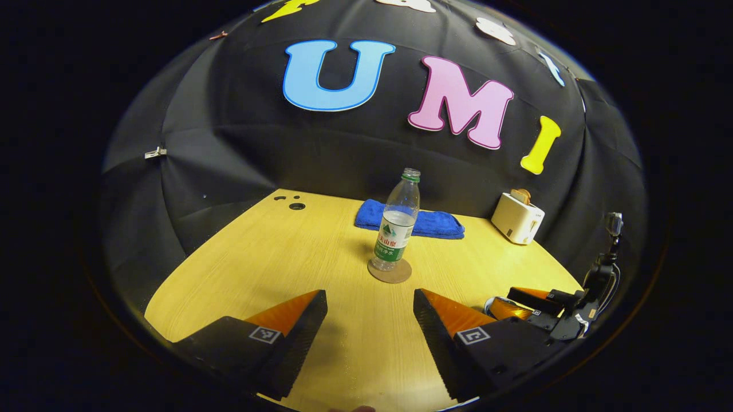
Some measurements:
Next, the distance between the white toaster at (517, 217) and the folded blue towel at (423, 224). [centimeters]
42.2 centimeters.
Verify: the white toaster at (517, 217) has smaller depth from the camera than the round coaster at (392, 276). Return a boolean.
False
What's the distance from my viewpoint to the folded blue towel at (423, 224), in centimeters?
59.0 centimeters.
Which is further into the scene, point (282, 264) or point (490, 139)?
Point (490, 139).
